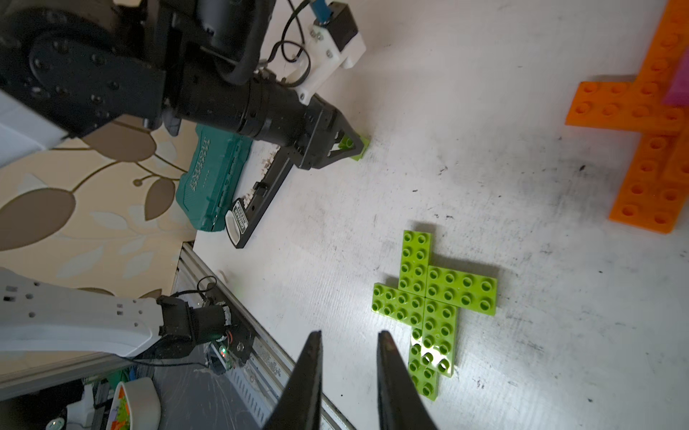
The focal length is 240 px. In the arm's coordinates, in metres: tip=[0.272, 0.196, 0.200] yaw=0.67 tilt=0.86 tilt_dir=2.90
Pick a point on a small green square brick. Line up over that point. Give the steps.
Small green square brick: at (465, 290)
Going straight down, the gripper lands at: (456, 294)
Offset right in the picture ≈ 0.008 m
Offset up in the picture ≈ 0.004 m
Picture right, in the arm's axes = (cos(yaw), sin(yaw)) = (cos(0.67), sin(0.67)) = (0.784, 0.621)
Picture up, in the arm's axes = (-sin(yaw), cos(yaw)) = (-0.621, 0.784)
Move = offset right · picture right + offset up · picture up = 0.008 · (0.784, 0.621) + 0.004 · (-0.621, 0.784) = (0.004, 0.008) m
Target = tip + move = (0.272, 0.196) + (0.004, 0.008) = (0.276, 0.204) m
Distance to move = √(0.004² + 0.008²) = 0.009 m
Lined up already (within 0.02 m)? 0.009 < 0.02, so yes
